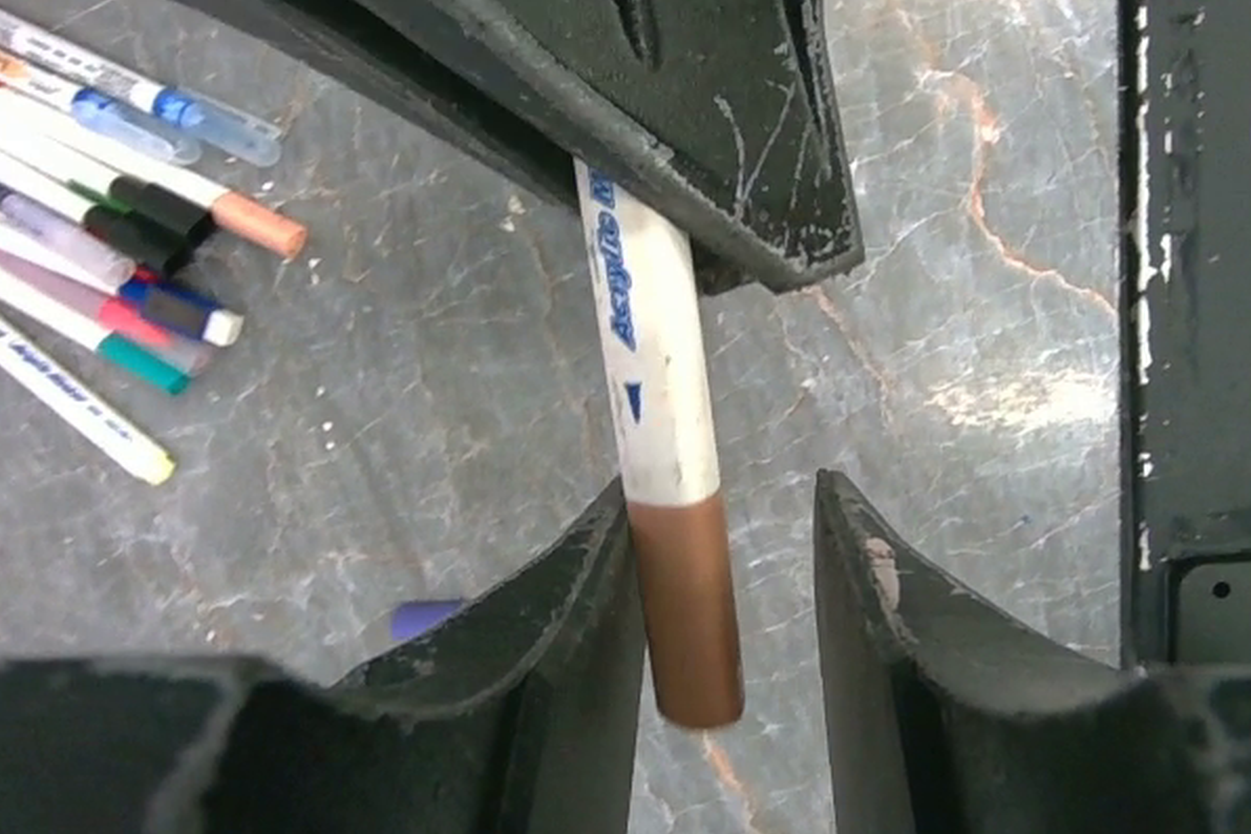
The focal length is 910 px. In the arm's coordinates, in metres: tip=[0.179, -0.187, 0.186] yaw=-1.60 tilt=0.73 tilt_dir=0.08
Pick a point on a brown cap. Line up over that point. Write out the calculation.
Brown cap: at (674, 532)
Spot straight below the gripper: (730, 492)
Error right in the picture ≈ -0.002 m
Error up in the picture ≈ 0.006 m (as if seen from straight overhead; perspective puts the point's pixel below the landing spot)
Picture right, in the arm's axes = (cos(yaw), sin(yaw)) = (cos(-1.60), sin(-1.60)) = (-0.029, -1.000)
Picture up, in the arm's axes = (-sin(yaw), cos(yaw)) = (1.000, -0.029)
Move = error right * picture right + error up * picture up = -0.002 * (-0.029, -1.000) + 0.006 * (1.000, -0.029) = (0.006, 0.002) m
Target = tip + move = (0.179, -0.187) + (0.006, 0.002) = (0.185, -0.185) m
Length of the move = sqrt(0.006^2 + 0.002^2) = 0.006 m
Lined up to begin with (within 0.02 m)? 0.006 < 0.02, so yes
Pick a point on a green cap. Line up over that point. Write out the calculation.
Green cap: at (118, 349)
Spot straight below the gripper: (730, 492)
Error right in the picture ≈ -0.243 m
Error up in the picture ≈ 0.002 m
Picture right, in the arm's axes = (cos(yaw), sin(yaw)) = (cos(-1.60), sin(-1.60)) = (-0.029, -1.000)
Picture up, in the arm's axes = (-sin(yaw), cos(yaw)) = (1.000, -0.029)
Move = error right * picture right + error up * picture up = -0.243 * (-0.029, -1.000) + 0.002 * (1.000, -0.029) = (0.009, 0.243) m
Target = tip + move = (0.179, -0.187) + (0.009, 0.243) = (0.188, 0.056) m
Length of the move = sqrt(0.009^2 + 0.243^2) = 0.243 m
Lined up to begin with (within 0.02 m)? 0.243 >= 0.02, so no
